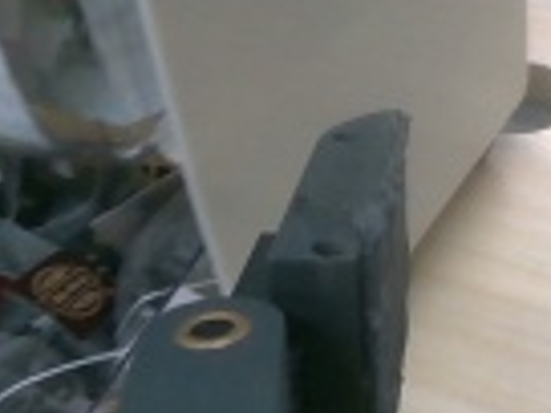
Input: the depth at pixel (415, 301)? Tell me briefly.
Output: The camera is separated from pixel (415, 301) by 26.1 cm.
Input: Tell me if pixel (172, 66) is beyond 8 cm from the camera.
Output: Yes.
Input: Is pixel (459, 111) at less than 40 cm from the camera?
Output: Yes.
